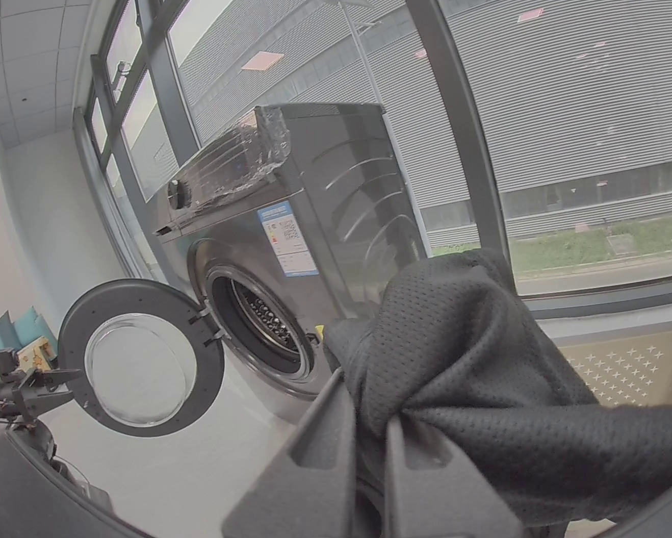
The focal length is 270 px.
Between the surface at [162, 48] and the surface at [131, 158], the greater distance from the camera belongs to the surface at [131, 158].
In terms of distance to the camera, between the surface at [143, 104] and the surface at [503, 70] the larger belongs to the surface at [143, 104].
The z-distance from the camera to the surface at [573, 154] is 54.9 cm.
